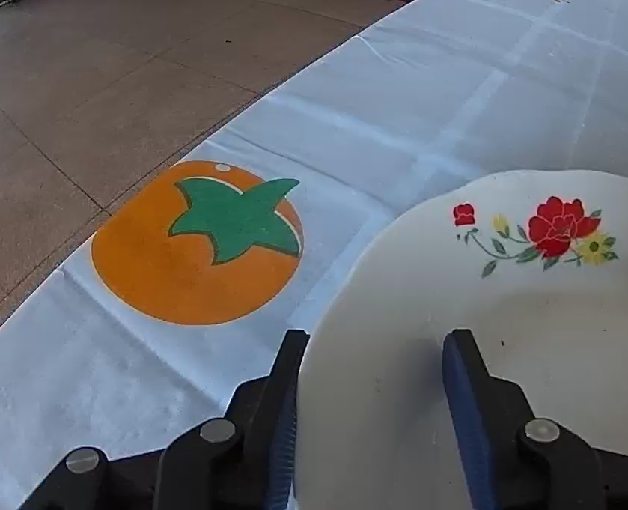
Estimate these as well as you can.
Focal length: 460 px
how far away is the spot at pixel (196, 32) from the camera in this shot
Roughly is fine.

about 7 feet

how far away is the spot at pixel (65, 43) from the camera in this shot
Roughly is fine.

about 8 feet

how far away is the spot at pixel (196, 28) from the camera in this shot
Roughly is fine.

about 7 feet

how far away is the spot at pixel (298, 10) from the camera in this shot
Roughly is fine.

about 7 feet

